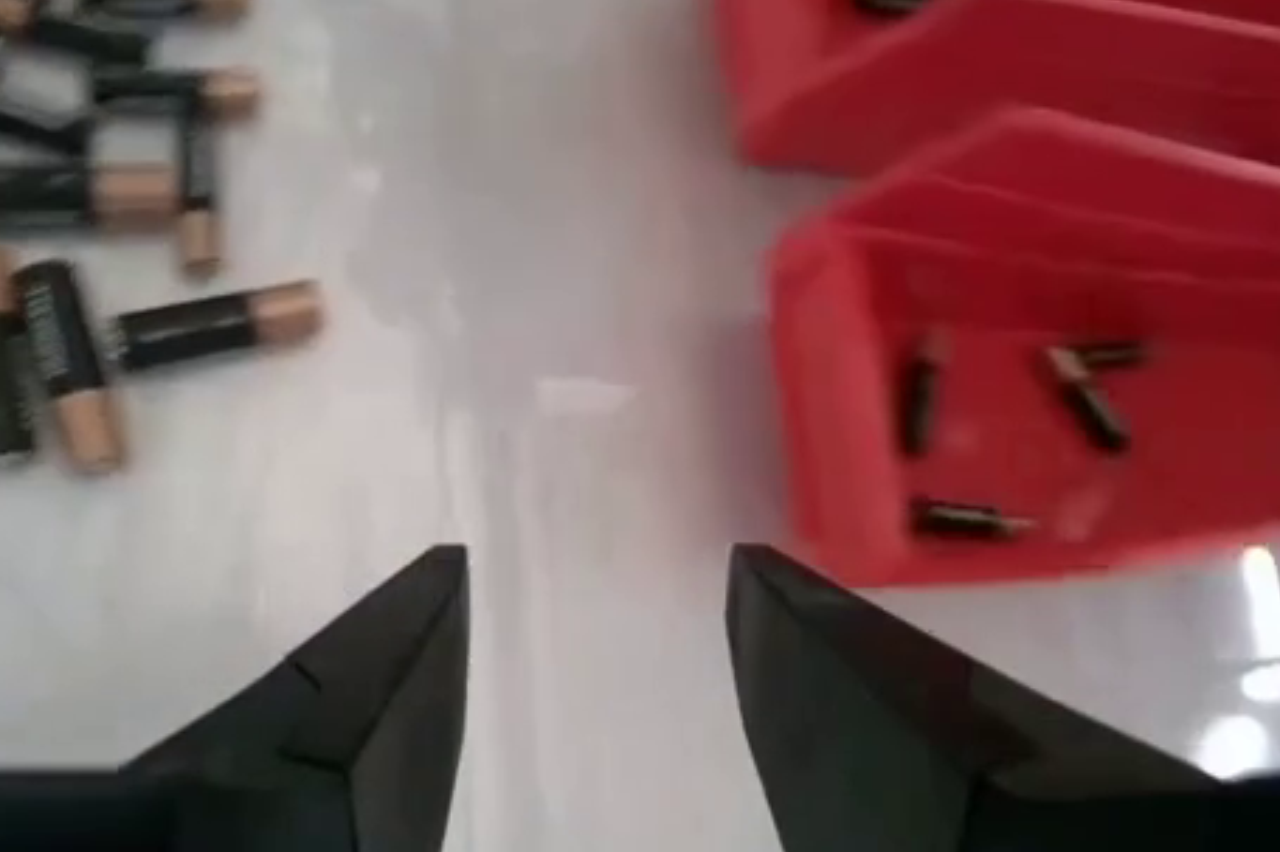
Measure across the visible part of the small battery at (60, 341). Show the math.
Actual size ≈ 4.9 cm
Opposite edges: (37, 263), (100, 470)
Size in pixels = √((100 - 37)² + (470 - 263)²) = 216 px
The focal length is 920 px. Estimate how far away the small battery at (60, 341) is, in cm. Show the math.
Depth = focal length · actual size / size in pixels = 920 · 4.9 / 216 = 20.9 cm
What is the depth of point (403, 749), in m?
0.07
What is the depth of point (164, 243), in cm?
22.7
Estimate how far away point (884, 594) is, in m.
0.28
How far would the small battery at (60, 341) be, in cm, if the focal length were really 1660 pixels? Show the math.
Depth = focal length · actual size / size in pixels = 1660 · 4.9 / 216 = 37.7 cm
